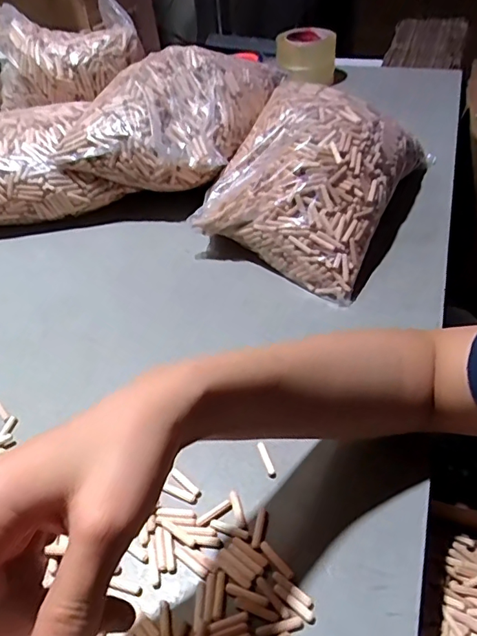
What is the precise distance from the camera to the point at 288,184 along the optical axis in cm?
52.5

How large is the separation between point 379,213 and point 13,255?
1.470 feet

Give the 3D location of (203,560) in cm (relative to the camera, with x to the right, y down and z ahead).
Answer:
(-2.4, 16.7, 33.7)

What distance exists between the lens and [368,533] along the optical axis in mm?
346

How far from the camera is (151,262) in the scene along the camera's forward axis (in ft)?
1.906

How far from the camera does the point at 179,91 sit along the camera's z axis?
63.6cm

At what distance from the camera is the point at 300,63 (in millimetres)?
910

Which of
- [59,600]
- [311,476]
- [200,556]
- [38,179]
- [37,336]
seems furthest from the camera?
[38,179]

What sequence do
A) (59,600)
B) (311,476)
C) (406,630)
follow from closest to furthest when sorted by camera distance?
(59,600) < (406,630) < (311,476)

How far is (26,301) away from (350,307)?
361mm

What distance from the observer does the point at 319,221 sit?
1.675 feet

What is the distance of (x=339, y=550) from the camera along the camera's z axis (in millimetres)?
340

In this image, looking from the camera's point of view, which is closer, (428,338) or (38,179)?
(428,338)

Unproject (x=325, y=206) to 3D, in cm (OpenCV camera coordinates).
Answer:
(9.1, -11.6, 51.3)

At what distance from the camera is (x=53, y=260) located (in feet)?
1.980

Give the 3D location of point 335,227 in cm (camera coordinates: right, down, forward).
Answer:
(10.2, -9.4, 51.4)

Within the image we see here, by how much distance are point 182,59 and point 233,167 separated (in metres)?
0.171

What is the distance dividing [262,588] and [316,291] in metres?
0.297

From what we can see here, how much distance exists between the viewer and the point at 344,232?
1.680 ft

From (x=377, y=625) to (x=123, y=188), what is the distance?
0.539m

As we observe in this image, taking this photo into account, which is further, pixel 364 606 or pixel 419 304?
pixel 419 304

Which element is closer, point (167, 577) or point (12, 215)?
point (167, 577)

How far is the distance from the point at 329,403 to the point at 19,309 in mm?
393
